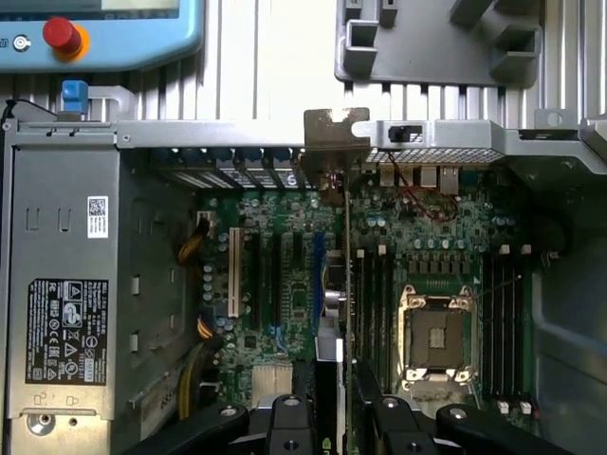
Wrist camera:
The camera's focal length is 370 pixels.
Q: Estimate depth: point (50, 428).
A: Point (50, 428) lies at roughly 22.5cm from the camera.
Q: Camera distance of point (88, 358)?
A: From where the picture was taken, point (88, 358) is about 22.4cm away.
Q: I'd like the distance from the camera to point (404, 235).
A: The camera is separated from point (404, 235) by 36.5cm.
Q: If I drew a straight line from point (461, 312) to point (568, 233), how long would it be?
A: Between point (461, 312) and point (568, 233), the distance is 11.4cm.
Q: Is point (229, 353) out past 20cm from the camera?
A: yes
